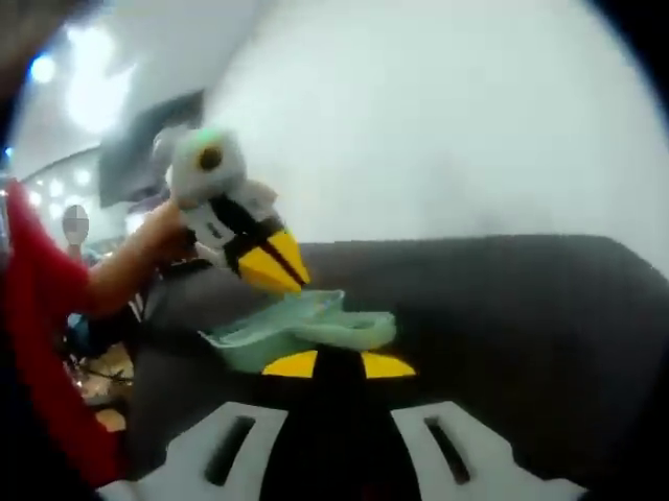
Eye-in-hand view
**Question:** I'm trying to figure out if point column 204, row 201 or point column 451, row 101 is closer to the camera. Which?
**Answer:** point column 204, row 201

**Question:** At what distance from the camera does the dark tabletop near column 502, row 313 appear? Roughly is fine. Don't use digits.
**Answer:** eighteen centimetres

**Question:** Between the dark tabletop near column 502, row 313 and point column 451, row 101, how far is it? Roughly is fine. Don't use digits.
**Answer:** fifty-eight centimetres

**Question:** How far does the camera sit from point column 448, row 341? Roughly is fine. Don't use digits.
**Answer:** sixteen centimetres

**Question:** the depth at point column 485, row 314? Roughly is fine. Don't use digits.
**Answer:** nineteen centimetres

